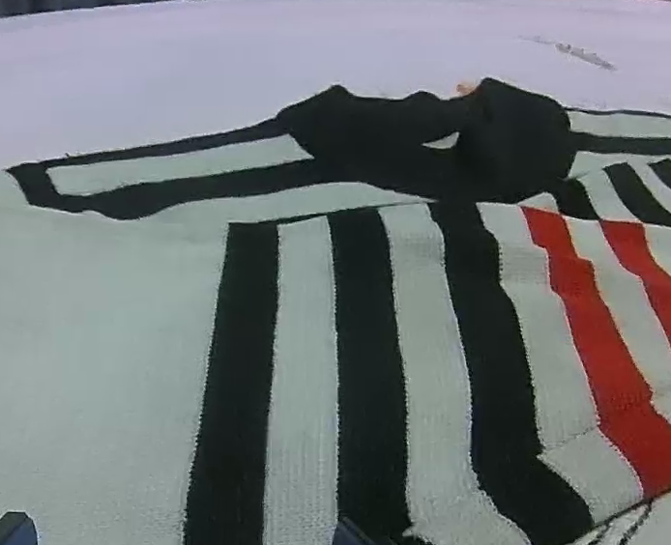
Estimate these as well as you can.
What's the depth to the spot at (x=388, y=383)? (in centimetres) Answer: 19.7 cm.
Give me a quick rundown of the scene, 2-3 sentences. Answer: A knitted garment lies spread out, off-white with bold black stripes and a couple of red ones toward the right. A bunched-up black part sits near the top, and the fabric is a bit rumpled at the lower right. Behind it is a pale, mostly empty surface, and two dark tips poke in at the bottom edge.
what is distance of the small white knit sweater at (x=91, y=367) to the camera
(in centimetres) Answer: 19.1 cm.
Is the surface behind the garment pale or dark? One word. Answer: Pale
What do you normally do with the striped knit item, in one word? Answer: Wear
